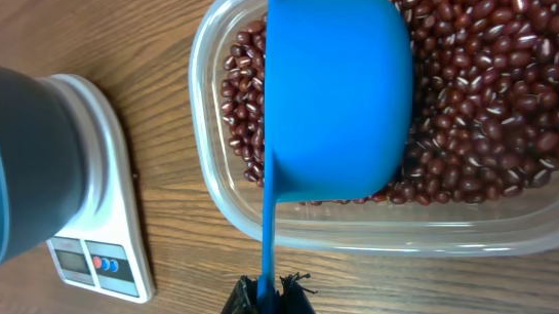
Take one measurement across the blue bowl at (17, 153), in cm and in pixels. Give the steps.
True size ≈ 13.7 cm
Opposite edges: (18, 73), (18, 254)
Apparent size = 254 − 73 = 181 px
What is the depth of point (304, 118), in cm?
10.7
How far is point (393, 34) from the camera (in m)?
0.112
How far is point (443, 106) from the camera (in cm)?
13.5
